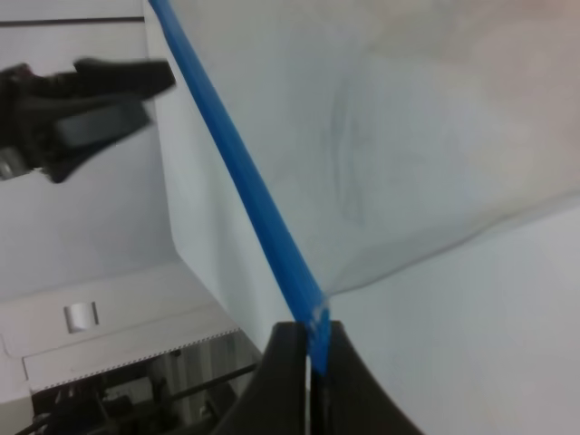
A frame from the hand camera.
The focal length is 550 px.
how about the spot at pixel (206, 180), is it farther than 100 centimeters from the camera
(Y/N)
N
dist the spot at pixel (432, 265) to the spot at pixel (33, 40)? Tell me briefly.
Around 60.2 centimeters.
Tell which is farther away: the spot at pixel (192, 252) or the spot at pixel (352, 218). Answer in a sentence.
The spot at pixel (192, 252), it's more distant.
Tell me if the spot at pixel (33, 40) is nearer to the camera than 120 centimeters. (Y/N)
Y
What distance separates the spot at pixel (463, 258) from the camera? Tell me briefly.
About 28.3 centimeters.
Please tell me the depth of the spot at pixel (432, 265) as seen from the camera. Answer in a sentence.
It's roughly 30.4 centimeters from the lens.
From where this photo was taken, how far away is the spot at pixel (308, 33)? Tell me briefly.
About 36.5 centimeters from the camera.
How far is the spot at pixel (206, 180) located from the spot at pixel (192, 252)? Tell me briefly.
13.4 centimeters
